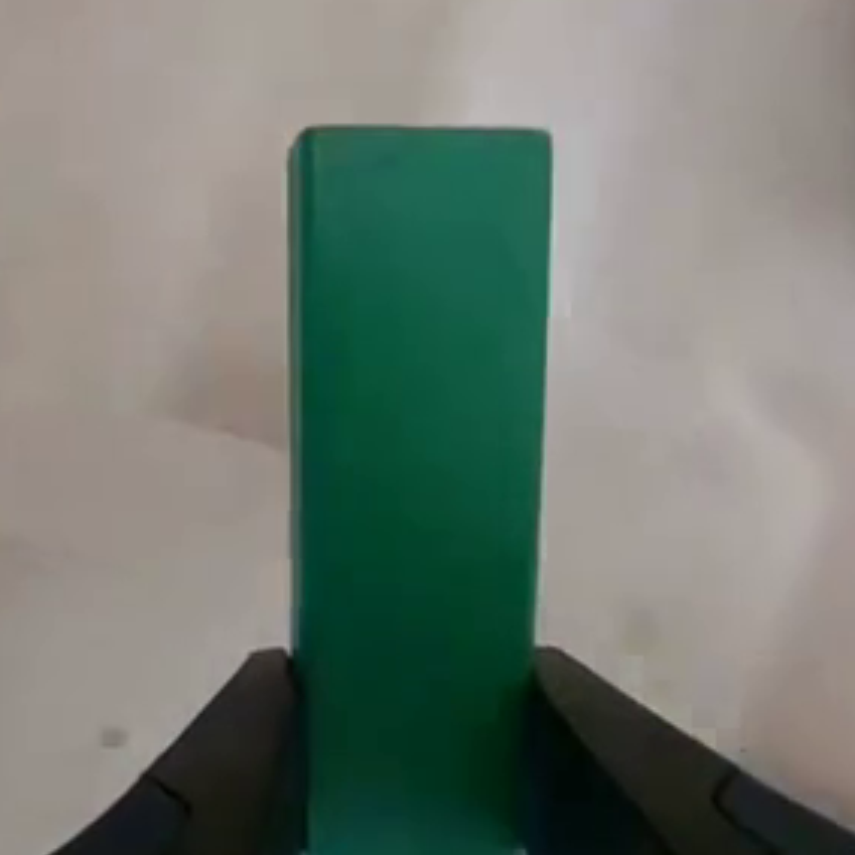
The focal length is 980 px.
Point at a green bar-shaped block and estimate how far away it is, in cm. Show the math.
Position in the image: (421, 203)
Edge pixels: (294, 503), (536, 503)
Size in the image = 536 - 294 = 242 px
Physical size ≈ 2.3 cm
Distance = focal length × physical size / size in the image = 980 × 2.3 / 242 = 9.3 cm
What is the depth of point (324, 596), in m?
0.094
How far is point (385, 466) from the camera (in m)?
0.093
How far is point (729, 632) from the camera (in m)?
0.281
